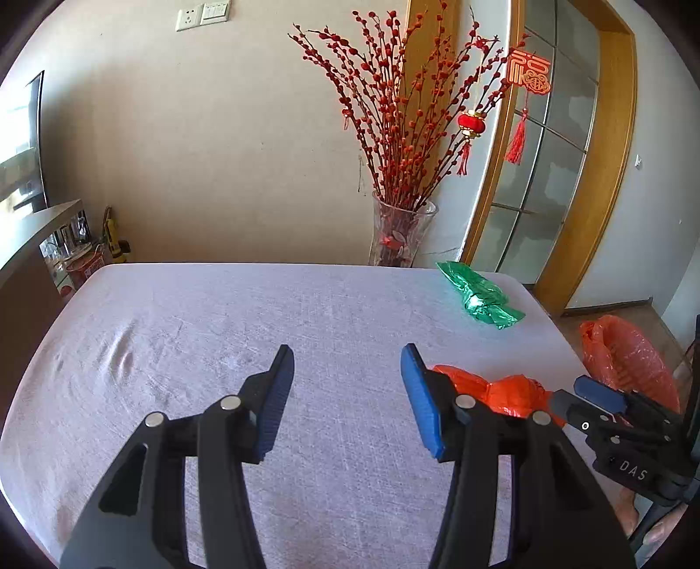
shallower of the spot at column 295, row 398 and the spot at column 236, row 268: the spot at column 295, row 398
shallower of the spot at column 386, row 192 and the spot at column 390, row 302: the spot at column 390, row 302
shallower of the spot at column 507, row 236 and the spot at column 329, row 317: the spot at column 329, row 317
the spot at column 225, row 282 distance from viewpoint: 299 millimeters
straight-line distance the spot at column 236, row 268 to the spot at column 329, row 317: 145 millimeters
